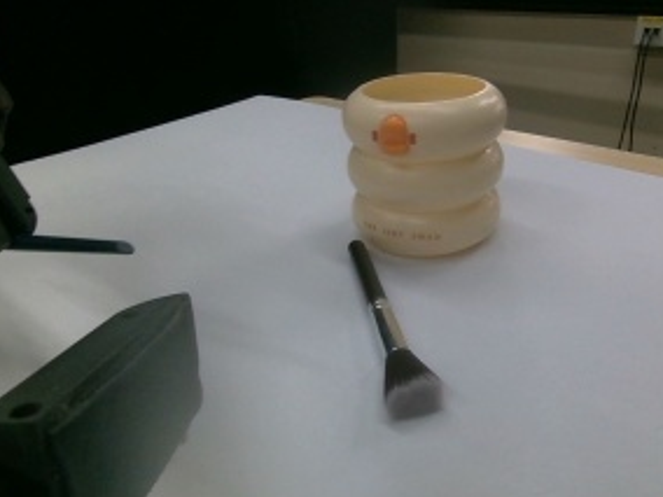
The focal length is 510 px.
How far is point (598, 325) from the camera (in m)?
0.267
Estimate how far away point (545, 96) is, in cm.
154.8
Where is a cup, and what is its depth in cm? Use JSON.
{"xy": [426, 162], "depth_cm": 29.3}
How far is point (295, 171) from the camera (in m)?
0.476
